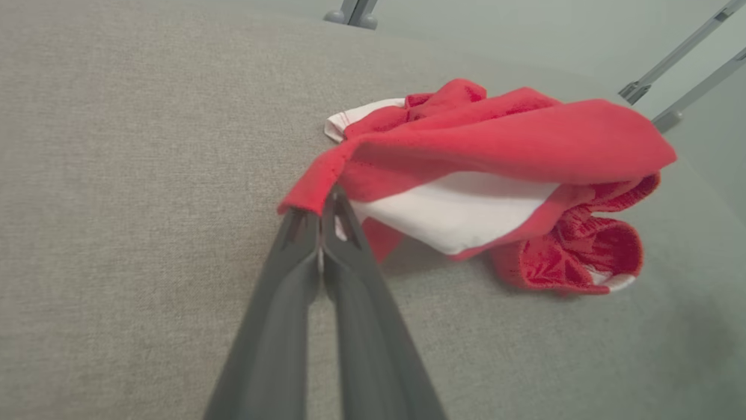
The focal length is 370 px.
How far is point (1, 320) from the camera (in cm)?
14.0
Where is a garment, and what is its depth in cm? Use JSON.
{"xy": [471, 171], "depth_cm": 13.7}
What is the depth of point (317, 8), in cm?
68.4
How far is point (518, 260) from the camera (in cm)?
21.7
